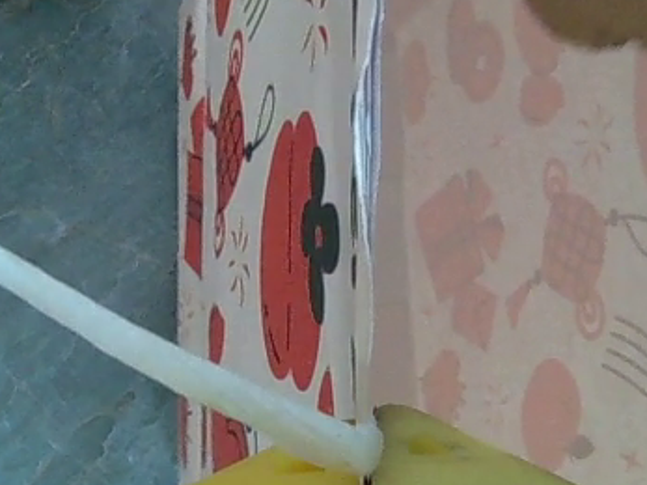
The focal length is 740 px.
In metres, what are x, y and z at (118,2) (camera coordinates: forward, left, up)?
(0.364, 0.102, 0.120)

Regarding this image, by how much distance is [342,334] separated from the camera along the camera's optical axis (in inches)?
3.85

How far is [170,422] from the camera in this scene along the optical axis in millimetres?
338

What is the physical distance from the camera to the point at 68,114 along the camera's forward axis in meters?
0.349

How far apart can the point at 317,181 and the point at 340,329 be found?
0.96 inches

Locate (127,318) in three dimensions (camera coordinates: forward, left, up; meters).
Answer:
(0.340, 0.088, -0.033)

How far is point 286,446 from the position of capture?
0.081 m

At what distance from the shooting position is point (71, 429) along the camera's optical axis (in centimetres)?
32.8

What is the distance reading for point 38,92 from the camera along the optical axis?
347 millimetres

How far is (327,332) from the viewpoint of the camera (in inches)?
4.14

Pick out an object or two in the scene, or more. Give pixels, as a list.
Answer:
- white cord handle (27, 291)

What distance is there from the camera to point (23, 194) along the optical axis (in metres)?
0.339
